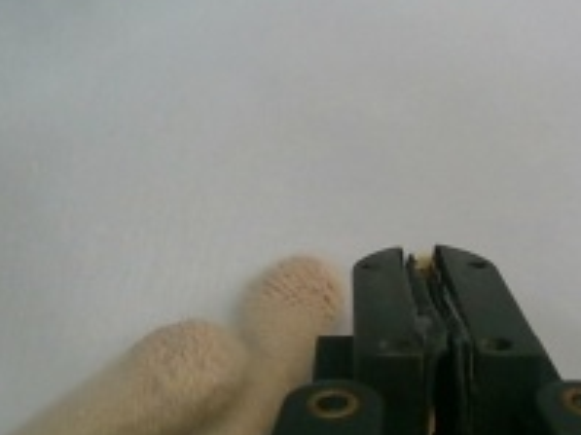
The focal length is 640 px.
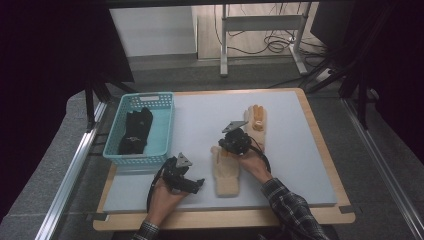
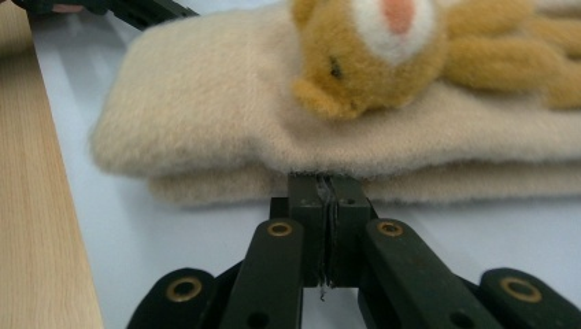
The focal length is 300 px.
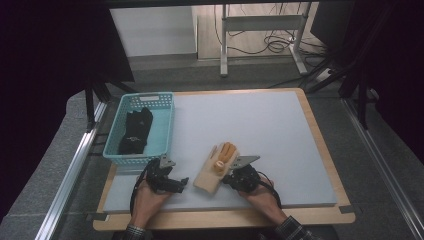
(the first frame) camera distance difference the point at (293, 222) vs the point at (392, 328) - 0.07 m.
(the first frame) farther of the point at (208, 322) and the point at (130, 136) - The point at (130, 136).
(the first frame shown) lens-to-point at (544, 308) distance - 0.14 m.
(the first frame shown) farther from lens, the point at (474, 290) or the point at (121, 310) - The point at (121, 310).
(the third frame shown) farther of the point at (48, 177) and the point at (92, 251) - The point at (48, 177).
